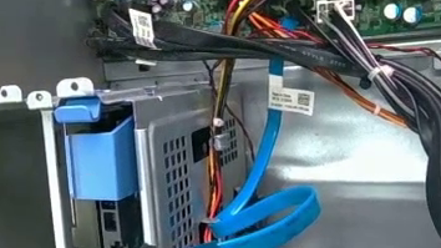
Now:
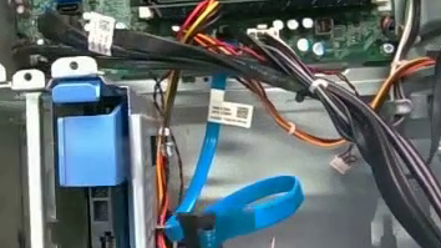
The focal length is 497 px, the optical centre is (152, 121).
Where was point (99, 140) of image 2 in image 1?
[101, 157]
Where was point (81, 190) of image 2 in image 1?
[92, 202]
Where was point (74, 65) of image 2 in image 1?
[74, 86]
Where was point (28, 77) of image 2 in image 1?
[39, 98]
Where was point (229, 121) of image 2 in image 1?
[291, 108]
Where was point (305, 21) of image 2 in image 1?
out of view
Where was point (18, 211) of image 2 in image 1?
hidden
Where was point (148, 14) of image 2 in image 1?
out of view
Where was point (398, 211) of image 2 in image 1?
out of view
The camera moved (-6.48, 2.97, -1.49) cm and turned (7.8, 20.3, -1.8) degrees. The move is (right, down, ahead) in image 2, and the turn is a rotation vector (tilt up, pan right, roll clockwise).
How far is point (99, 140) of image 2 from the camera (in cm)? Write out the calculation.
Same point in image 1: (101, 157)
Lens distortion: small
With the camera's turn undone = (101, 157) rotated by (-7.8, -20.3, 1.8) degrees = (-98, 230)
Shift in x = -98 − 99 = -197 px
Pixels from centre = -98 − 152 = -250 px
Depth = (focal length × move right − pixels from centre × move ahead) ÷ shift = (497 × (-6.48) − (-250) × (-1.49)) ÷ (-197) = (-3220.56 − 372.5) ÷ (-197) = -3593.06 ÷ (-197) = 18.2 cm
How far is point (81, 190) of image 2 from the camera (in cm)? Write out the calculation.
Same point in image 1: (92, 202)
Lens distortion: small
With the camera's turn undone = (92, 202) rotated by (-7.8, -20.3, 1.8) degrees = (-114, 283)
Shift in x = -114 − 81 = -195 px
Pixels from centre = -114 − 152 = -266 px
Depth = (focal length × move right − pixels from centre × move ahead) ÷ shift = (497 × (-6.48) − (-266) × (-1.49)) ÷ (-195) = (-3220.56 − 396.34) ÷ (-195) = -3616.9 ÷ (-195) = 18.5 cm
